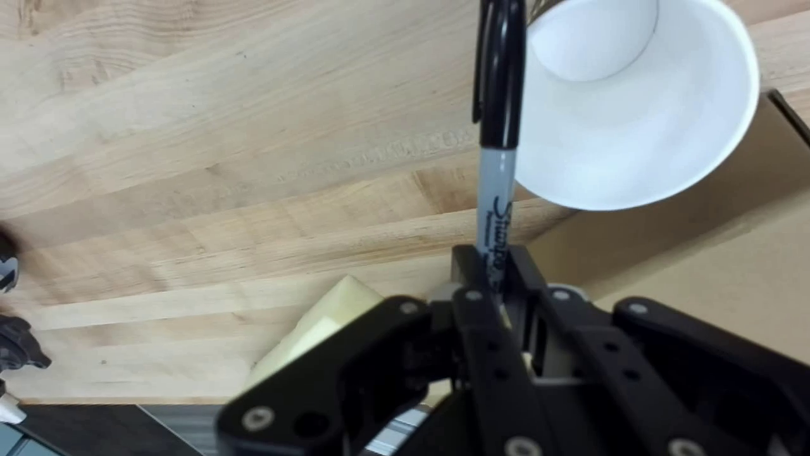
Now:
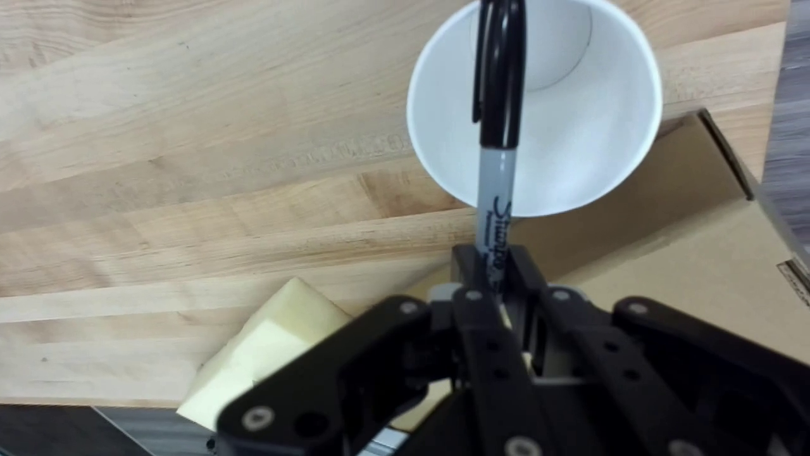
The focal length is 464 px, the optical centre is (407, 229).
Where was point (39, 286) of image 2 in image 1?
[99, 292]
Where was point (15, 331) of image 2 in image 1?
[76, 336]
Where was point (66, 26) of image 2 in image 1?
[127, 43]
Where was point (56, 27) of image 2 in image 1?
[117, 44]
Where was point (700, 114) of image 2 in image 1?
[770, 95]
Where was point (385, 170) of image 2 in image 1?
[440, 167]
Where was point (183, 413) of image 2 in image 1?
hidden
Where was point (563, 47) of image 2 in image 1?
[627, 35]
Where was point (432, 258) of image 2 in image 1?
hidden
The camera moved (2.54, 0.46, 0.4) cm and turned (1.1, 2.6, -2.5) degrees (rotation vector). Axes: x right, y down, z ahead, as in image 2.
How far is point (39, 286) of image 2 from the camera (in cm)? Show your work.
In image 1: (99, 292)
Lens distortion: small
Corrected for the turn = (99, 292) rotated by (-1.1, -2.6, 2.5) degrees = (64, 289)
Parallax in x = 64 − 39 = 25 px
Pixels from centre = 64 − 407 = -343 px
Depth = (focal length × move right − pixels from centre × move ahead) ÷ parallax = (464 × 2.54 − (-343) × 0.4) ÷ 25 = (1178.56 − (-137.2)) ÷ 25 = 1315.76 ÷ 25 = 52.6 cm
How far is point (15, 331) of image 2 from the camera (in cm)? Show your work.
In image 1: (76, 336)
Lens distortion: small
Corrected for the turn = (76, 336) rotated by (-1.1, -2.6, 2.5) degrees = (37, 334)
Parallax in x = 37 − 15 = 22 px
Pixels from centre = 37 − 407 = -370 px
Depth = (focal length × move right − pixels from centre × move ahead) ÷ parallax = (464 × 2.54 − (-370) × 0.4) ÷ 22 = (1178.56 − (-148)) ÷ 22 = 1326.56 ÷ 22 = 60.3 cm
